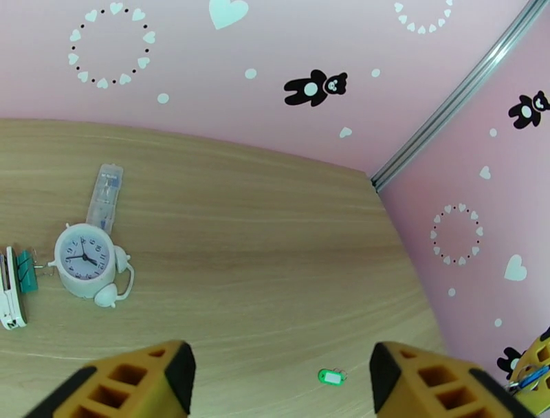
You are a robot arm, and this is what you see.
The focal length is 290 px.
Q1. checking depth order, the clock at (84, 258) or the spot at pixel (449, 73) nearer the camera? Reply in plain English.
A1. The clock at (84, 258), I think.

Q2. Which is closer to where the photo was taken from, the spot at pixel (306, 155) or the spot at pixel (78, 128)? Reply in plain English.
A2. The nearer one is the spot at pixel (78, 128).

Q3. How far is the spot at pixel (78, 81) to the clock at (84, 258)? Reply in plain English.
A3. Straight line: 33.9 cm.

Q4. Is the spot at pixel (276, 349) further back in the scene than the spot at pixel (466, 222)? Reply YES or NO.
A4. NO.

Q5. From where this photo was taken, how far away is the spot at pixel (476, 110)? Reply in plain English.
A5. 64.1 cm.

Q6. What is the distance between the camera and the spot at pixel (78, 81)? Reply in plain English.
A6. About 37.5 cm.

